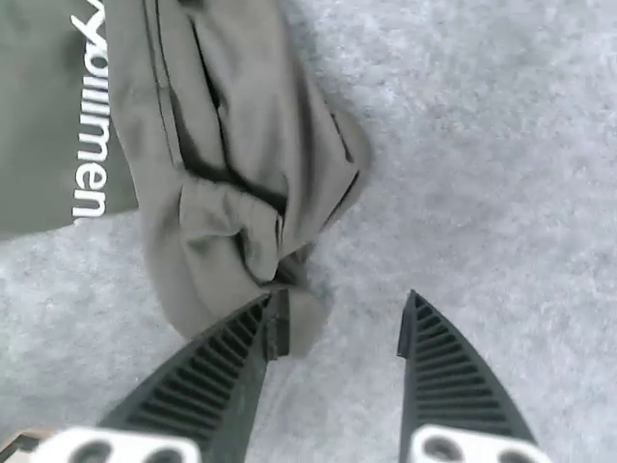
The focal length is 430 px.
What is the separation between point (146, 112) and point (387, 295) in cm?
16.1

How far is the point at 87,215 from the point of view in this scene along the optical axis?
0.218 metres

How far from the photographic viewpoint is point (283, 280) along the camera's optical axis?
23.5cm

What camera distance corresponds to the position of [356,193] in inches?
9.33

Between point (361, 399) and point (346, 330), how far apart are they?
46mm

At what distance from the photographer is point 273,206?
210 millimetres

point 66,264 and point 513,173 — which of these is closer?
point 66,264

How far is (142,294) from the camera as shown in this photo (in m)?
0.230

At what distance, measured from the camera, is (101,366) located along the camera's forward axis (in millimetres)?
234

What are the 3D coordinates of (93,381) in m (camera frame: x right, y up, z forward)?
(-0.121, -0.080, 0.235)

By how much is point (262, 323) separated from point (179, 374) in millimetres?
29

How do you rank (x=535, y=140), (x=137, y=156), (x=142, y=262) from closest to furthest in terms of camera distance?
1. (x=137, y=156)
2. (x=142, y=262)
3. (x=535, y=140)

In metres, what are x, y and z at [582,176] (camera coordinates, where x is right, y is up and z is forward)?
(0.160, 0.034, 0.264)

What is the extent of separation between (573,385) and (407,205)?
0.173m

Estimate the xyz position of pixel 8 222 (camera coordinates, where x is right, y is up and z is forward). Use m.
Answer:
(-0.152, 0.005, 0.212)

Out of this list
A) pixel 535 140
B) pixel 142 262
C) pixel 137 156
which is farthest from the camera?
pixel 535 140

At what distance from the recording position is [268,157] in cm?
20.1

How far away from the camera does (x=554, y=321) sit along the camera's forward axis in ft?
0.917

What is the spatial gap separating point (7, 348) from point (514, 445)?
24.6 cm

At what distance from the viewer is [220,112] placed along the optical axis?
0.660 ft

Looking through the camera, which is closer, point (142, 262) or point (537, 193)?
point (142, 262)

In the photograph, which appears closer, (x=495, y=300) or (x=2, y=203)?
(x=2, y=203)

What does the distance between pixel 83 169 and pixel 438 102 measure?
0.188 m
